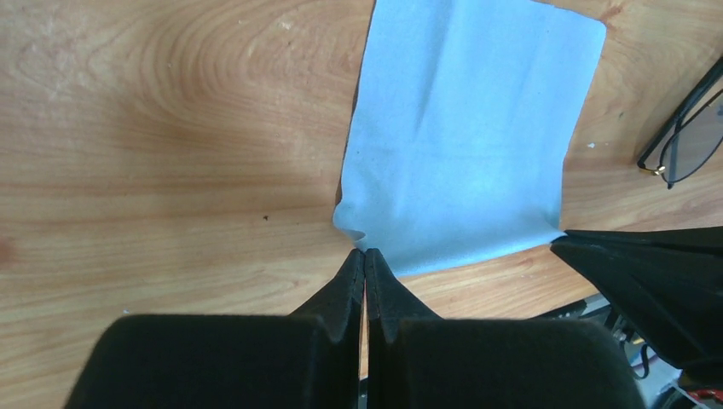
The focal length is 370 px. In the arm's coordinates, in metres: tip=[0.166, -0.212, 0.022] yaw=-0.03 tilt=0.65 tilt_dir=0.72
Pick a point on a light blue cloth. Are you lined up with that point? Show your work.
Light blue cloth: at (477, 67)
Where the gripper would land, going straight down: (351, 238)
Error right in the image ≈ 0.059 m
Error up in the image ≈ 0.069 m
Image right, in the arm's axes = (cos(yaw), sin(yaw)) = (cos(-0.03), sin(-0.03)) = (1.000, -0.030)
Image up, in the arm's axes = (-sin(yaw), cos(yaw)) = (0.030, 1.000)
Move = error right · image right + error up · image up = 0.059 · (1.000, -0.030) + 0.069 · (0.030, 1.000) = (0.061, 0.067) m
Goal = tip + move = (0.166, -0.212) + (0.061, 0.067) = (0.227, -0.145) m
Distance to move = √(0.061² + 0.067²) = 0.091 m
Lined up (within 0.02 m)? 0.091 ≥ 0.02, so no
